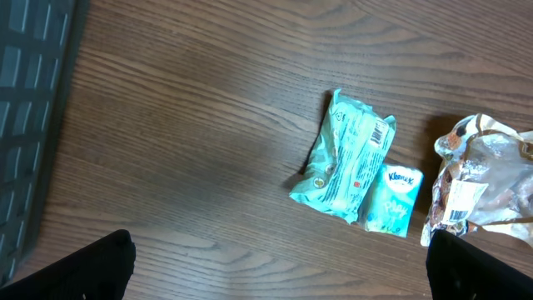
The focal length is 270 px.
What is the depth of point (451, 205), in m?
0.279
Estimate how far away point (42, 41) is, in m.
0.196
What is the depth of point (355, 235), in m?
0.316
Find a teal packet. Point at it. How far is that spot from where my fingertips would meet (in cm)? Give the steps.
Where the fingertips would meet: pixel (265, 246), depth ≈ 9.5 cm
Teal packet: pixel (356, 136), depth ≈ 27.2 cm
Forward = object depth − fingertip depth = 27.2 − 9.5 = 17.7 cm
Right of the fingertips ≈ 9.0 cm
Down from the fingertips ≈ -4.9 cm
Distance = √(forward² + right² + down²) = √(17.7² + 9.0² + (-4.9)²) = 20.5 cm
